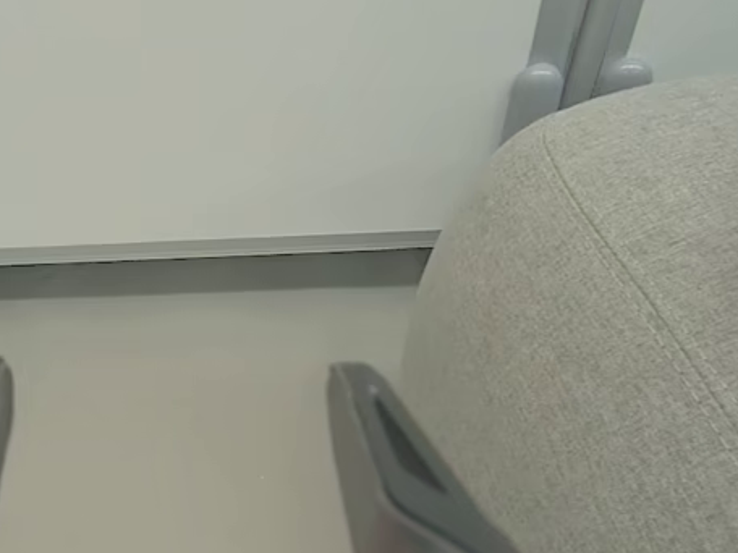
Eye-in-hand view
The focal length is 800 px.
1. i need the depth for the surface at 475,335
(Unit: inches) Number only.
15.5
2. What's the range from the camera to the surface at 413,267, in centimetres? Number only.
86.2
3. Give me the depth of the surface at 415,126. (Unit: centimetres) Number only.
71.4
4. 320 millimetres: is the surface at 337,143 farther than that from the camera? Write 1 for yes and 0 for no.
1
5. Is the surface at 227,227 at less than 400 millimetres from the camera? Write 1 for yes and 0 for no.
0
